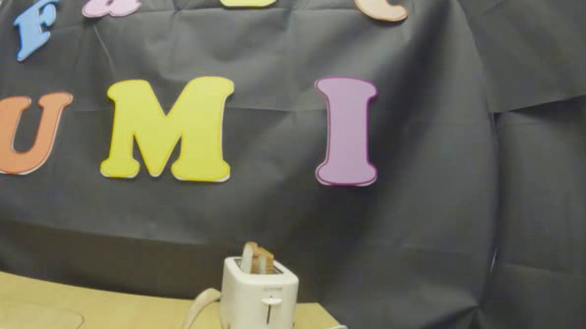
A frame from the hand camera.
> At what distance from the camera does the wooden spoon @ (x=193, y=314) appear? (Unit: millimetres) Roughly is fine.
Close to 380 mm.
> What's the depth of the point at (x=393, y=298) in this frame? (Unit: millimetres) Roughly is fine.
The depth is 745 mm.
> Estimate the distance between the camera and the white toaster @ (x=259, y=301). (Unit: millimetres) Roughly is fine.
Roughly 510 mm from the viewpoint.
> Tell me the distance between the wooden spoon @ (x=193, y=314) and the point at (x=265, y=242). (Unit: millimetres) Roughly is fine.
Best guess: 380 mm.
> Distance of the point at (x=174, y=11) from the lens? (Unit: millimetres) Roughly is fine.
The camera is 871 mm from the point at (x=174, y=11).
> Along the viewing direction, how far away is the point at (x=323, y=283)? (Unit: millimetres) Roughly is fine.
Around 783 mm.
